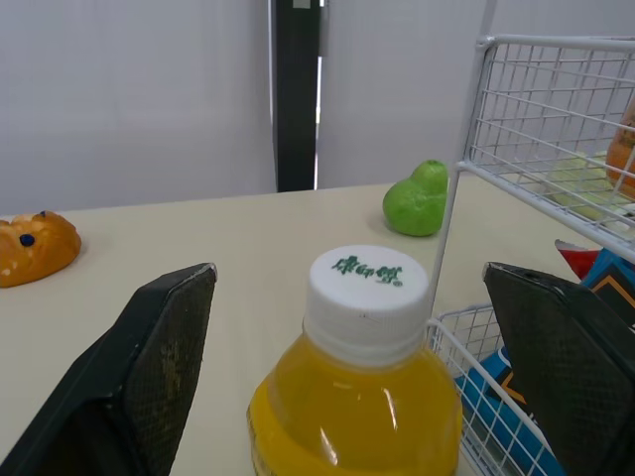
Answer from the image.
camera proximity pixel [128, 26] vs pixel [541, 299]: pixel [541, 299]
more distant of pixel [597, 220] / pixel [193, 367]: pixel [597, 220]
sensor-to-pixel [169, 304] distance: 72 mm
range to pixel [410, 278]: 86 mm
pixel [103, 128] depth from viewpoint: 555 mm
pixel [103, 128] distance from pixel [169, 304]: 583 mm
